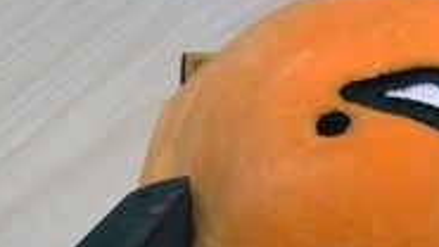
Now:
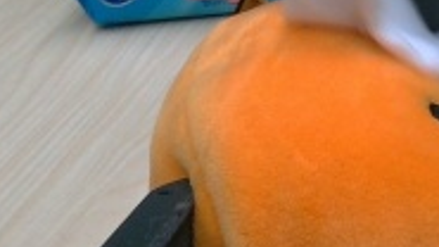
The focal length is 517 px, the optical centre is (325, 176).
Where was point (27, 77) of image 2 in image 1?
out of view
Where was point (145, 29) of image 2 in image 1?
out of view
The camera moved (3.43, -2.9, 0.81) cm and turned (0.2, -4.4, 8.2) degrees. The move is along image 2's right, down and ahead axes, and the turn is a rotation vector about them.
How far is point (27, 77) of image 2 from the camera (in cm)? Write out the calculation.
Match in image 1: out of view, so can't triangulate
Depth by eye ≈ 29.9 cm
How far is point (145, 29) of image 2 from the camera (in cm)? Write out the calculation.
Match in image 1: out of view, so can't triangulate
Depth by eye ≈ 31.8 cm
